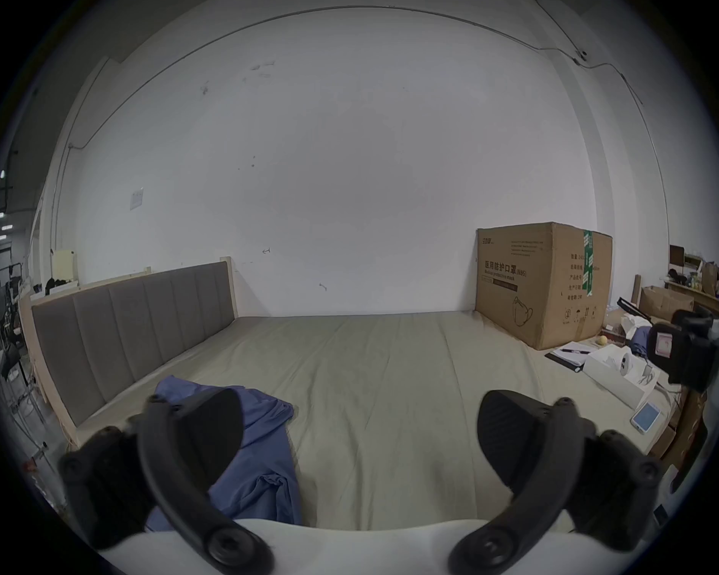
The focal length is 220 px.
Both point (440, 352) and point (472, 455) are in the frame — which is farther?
point (440, 352)

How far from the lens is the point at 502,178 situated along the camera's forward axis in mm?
1072

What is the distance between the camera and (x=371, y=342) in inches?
33.60

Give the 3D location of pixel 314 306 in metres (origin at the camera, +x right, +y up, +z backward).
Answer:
(-0.261, -0.112, -1.243)

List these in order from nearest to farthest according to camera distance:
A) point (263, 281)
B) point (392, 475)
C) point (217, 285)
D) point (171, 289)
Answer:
point (392, 475) < point (171, 289) < point (217, 285) < point (263, 281)

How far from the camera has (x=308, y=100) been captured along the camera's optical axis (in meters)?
1.006

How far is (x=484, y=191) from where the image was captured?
1.097 meters

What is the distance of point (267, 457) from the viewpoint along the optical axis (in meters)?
0.310

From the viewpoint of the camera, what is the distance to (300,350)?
79.7cm

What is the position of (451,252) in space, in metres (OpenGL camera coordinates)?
(0.535, 0.203, -1.177)

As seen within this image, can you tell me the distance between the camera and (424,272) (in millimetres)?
1200

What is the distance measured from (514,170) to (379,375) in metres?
1.495

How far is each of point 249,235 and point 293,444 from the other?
1159 millimetres

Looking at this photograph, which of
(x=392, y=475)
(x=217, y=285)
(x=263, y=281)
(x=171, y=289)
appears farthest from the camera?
(x=263, y=281)

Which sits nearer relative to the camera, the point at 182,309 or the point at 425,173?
the point at 182,309

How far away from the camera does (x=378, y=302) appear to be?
48.52 inches

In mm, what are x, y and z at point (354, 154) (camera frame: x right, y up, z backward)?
(-31, 753, -1081)

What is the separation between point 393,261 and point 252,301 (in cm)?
88.8

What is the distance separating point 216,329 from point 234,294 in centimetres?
30.8

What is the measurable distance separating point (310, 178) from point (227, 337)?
3.137ft

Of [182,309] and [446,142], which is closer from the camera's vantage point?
[182,309]

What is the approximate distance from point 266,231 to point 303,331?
62.9cm

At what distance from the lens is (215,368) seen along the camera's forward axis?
0.624 m
